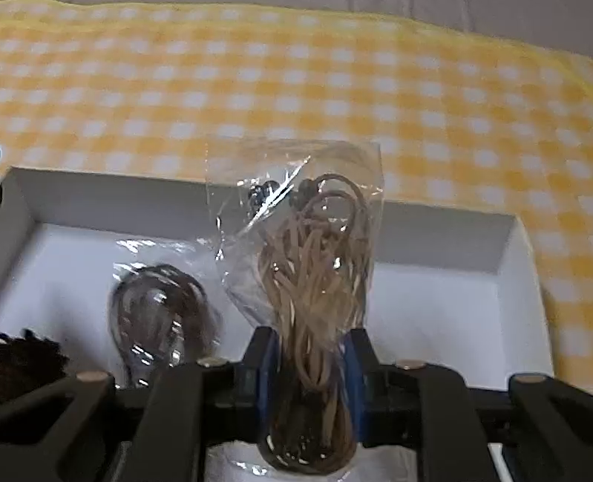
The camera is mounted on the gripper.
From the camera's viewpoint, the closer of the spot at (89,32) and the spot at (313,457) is the spot at (313,457).
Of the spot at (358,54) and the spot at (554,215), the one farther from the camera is the spot at (358,54).
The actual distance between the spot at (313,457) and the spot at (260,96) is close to 0.366 m.
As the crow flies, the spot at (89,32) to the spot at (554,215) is 0.479 m.
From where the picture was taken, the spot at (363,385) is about 0.102 m away.
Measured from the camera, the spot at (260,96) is 0.449 m away.
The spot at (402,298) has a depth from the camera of 0.319 m.
